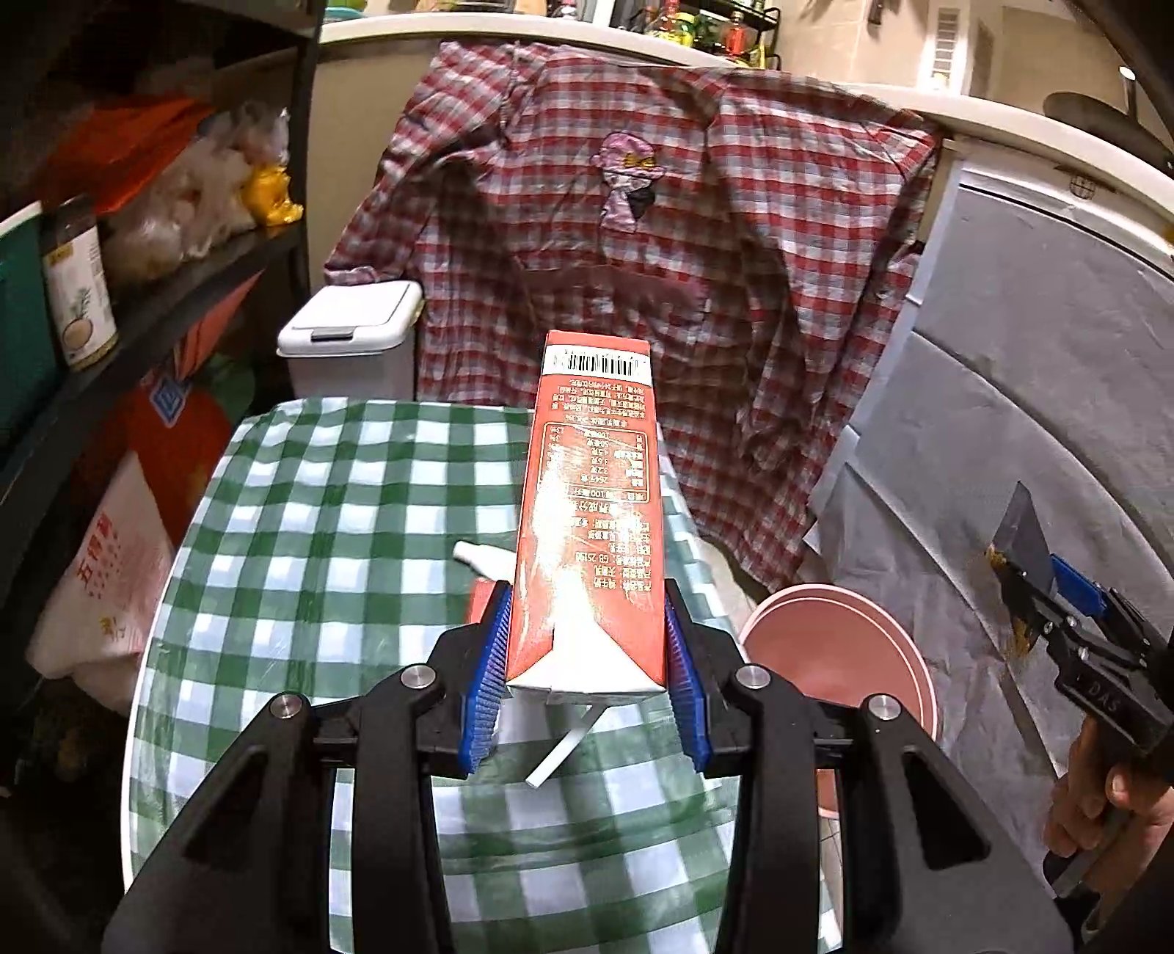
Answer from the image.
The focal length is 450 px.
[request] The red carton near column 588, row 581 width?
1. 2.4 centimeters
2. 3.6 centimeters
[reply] 2
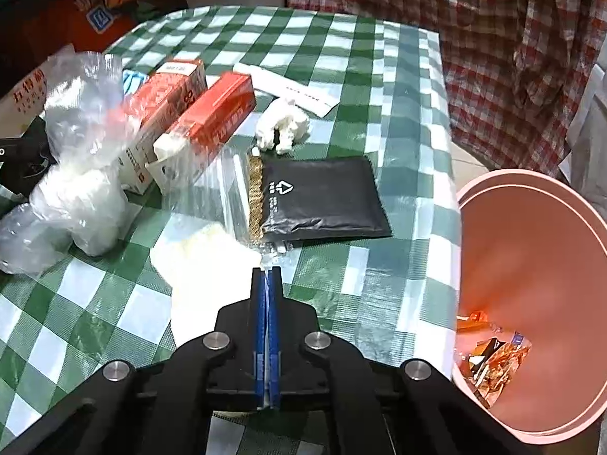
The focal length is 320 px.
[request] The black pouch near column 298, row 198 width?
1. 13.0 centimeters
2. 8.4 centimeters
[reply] 2
